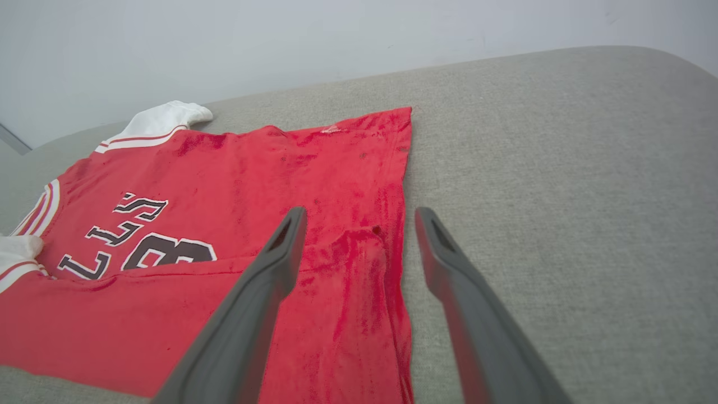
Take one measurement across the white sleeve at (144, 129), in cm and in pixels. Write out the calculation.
True span ≈ 16.0 cm
Opposite edges: (95, 149), (205, 107)
Span in the image = √((205 - 95)² + (149 - 107)²) = 118 px
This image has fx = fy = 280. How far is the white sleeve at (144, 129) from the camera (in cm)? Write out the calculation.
Depth = focal length · true span / span in the image = 280 · 16.0 / 118 = 38.0 cm
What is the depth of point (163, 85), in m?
0.589
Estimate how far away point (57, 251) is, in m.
0.237
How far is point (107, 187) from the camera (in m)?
0.289
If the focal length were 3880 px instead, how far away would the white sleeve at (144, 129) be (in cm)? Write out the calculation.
Depth = focal length · true span / span in the image = 3880 · 16.0 / 118 = 526.1 cm
